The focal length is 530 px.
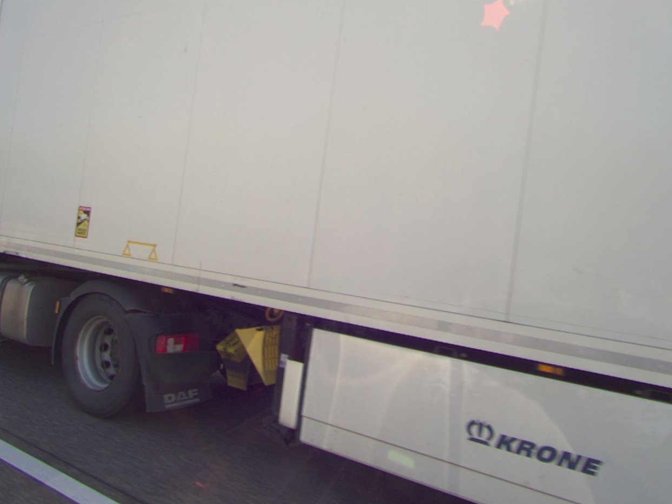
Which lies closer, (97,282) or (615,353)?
(615,353)

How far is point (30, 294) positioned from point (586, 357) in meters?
4.68

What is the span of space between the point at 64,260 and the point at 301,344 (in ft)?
7.26

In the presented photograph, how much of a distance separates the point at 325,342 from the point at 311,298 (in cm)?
62

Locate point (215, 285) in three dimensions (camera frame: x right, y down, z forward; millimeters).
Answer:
(-818, 219, 3634)

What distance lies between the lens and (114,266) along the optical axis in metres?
4.18

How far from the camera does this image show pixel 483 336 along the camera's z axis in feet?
8.69

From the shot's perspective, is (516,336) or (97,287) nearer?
(516,336)

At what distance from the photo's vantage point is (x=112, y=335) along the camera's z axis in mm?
4603

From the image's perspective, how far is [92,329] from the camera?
4.43 meters

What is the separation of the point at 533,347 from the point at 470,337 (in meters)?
0.31

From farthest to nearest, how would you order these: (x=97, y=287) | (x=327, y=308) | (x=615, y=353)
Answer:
(x=97, y=287) > (x=327, y=308) > (x=615, y=353)

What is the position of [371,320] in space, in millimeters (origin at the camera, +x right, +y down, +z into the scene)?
(202, 371, 3019)

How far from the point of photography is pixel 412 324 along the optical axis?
2861 millimetres

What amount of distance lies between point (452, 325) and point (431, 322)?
0.13 m

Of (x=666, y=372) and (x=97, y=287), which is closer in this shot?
(x=666, y=372)

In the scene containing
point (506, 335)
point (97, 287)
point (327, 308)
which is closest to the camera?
point (506, 335)

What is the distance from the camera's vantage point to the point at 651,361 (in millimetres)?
2223

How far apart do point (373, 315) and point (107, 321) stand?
2.66 m

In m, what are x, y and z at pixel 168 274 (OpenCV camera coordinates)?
(-1.21, 0.16, 3.89)

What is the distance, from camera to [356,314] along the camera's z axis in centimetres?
304

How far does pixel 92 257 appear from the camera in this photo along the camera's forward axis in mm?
4363

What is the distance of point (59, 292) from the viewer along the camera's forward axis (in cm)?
472
